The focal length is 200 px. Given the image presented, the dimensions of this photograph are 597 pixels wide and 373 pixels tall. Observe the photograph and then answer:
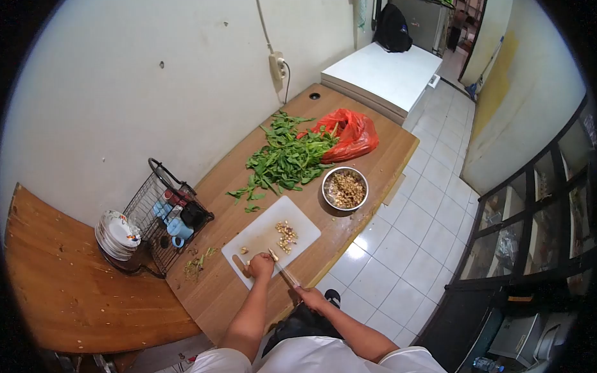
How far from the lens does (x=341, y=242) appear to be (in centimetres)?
73.2

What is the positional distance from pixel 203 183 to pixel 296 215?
49.8cm

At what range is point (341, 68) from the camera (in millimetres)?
1062

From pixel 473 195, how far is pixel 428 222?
0.653 m

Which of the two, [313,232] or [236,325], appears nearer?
[236,325]

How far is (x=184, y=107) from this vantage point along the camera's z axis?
2.247ft

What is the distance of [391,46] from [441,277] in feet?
6.063

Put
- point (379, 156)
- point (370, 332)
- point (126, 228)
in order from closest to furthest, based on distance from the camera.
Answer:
point (370, 332) → point (126, 228) → point (379, 156)

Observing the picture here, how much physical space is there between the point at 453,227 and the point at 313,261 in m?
1.428

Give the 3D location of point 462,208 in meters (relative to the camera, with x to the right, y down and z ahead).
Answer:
(1.499, 0.189, 1.337)

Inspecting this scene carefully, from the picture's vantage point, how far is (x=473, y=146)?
1.354m

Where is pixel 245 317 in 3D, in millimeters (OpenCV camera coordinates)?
(-136, 329, 405)

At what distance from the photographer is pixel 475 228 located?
117.3cm

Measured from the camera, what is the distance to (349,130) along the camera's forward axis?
2.626ft

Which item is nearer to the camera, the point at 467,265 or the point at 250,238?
the point at 250,238

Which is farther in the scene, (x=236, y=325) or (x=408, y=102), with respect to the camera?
(x=408, y=102)

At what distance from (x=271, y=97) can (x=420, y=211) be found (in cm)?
142.0

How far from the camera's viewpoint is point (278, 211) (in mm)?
806

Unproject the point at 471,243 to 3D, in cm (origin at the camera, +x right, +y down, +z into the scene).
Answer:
(147.7, 46.6, 113.7)

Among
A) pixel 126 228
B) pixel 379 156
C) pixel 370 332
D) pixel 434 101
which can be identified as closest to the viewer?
pixel 370 332

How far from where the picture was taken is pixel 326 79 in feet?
3.588

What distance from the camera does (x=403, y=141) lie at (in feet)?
2.912

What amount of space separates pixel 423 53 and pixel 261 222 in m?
1.794
